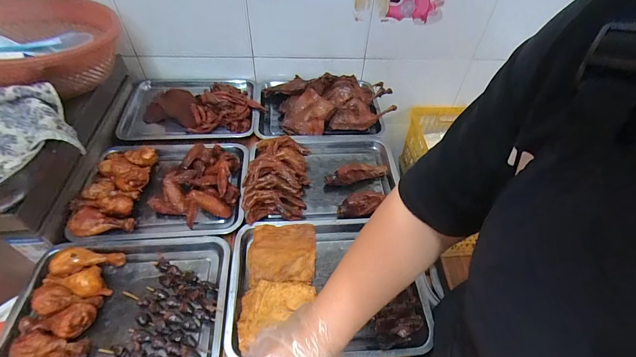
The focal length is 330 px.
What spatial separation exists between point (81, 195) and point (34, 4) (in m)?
0.455

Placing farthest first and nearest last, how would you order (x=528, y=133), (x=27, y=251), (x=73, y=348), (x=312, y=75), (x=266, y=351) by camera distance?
(x=312, y=75) > (x=27, y=251) > (x=73, y=348) > (x=266, y=351) > (x=528, y=133)

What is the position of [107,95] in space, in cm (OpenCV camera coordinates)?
(-57.5, -22.8, 90.2)

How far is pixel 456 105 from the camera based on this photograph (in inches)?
45.22

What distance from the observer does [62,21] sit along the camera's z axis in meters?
0.784

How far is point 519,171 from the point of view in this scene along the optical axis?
0.262 m

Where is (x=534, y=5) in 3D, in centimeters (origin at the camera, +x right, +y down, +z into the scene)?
(62.8, -50.2, 95.9)

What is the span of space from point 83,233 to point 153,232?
0.407ft

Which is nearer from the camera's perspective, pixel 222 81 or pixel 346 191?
pixel 346 191

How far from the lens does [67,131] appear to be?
0.578 m

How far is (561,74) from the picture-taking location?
214 mm

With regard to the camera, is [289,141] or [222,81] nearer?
[289,141]

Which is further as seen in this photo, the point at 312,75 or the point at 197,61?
the point at 312,75

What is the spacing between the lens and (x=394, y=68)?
3.214ft

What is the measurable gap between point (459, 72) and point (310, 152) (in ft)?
1.924

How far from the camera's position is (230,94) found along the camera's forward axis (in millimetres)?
870

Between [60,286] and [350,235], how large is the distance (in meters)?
0.525

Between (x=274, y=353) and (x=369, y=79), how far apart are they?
2.737 feet

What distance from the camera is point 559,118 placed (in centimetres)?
21.4

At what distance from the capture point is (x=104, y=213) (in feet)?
2.162

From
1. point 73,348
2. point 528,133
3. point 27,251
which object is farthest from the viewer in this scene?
point 27,251

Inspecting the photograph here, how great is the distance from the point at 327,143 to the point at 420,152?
0.453 m

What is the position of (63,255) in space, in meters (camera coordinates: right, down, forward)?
(-0.456, 0.138, 0.592)
